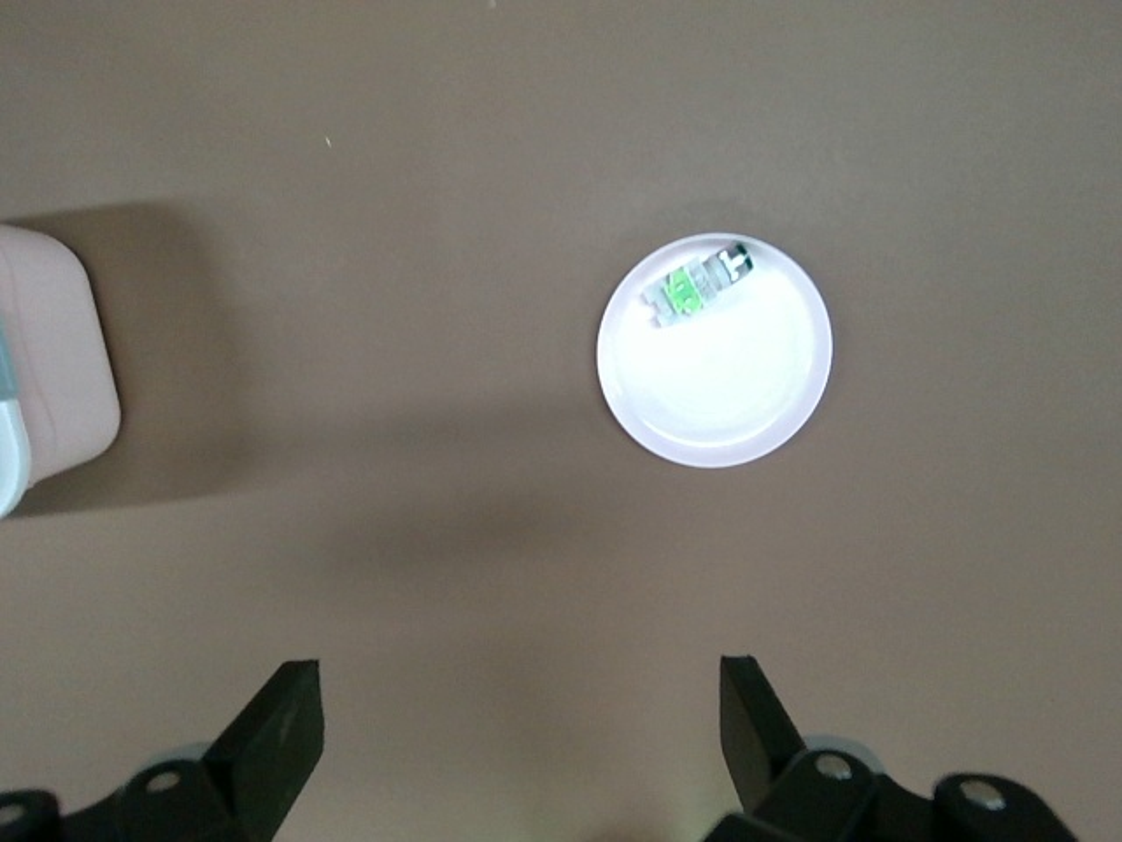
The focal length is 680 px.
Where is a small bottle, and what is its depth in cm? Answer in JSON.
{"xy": [688, 290], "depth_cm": 51.6}
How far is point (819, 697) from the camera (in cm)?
60.2
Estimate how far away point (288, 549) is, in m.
0.610
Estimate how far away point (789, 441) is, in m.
0.561
